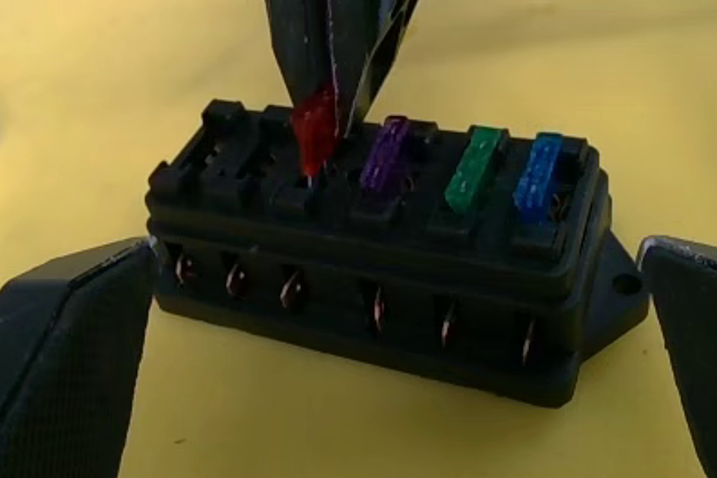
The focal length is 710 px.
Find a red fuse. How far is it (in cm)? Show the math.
Location: (315, 116)
Opposite edges: (312, 96), (318, 170)
Size in the image = √((318 - 312)² + (170 - 96)²) = 74 px
Real size ≈ 1.5 cm
Distance from the camera = focal length · real size / size in the image = 710 · 1.5 / 74 = 14.4 cm
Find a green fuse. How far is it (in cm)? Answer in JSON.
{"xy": [471, 178], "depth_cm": 13.5}
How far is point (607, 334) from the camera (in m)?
0.14
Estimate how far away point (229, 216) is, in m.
0.15
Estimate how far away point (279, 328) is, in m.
0.16
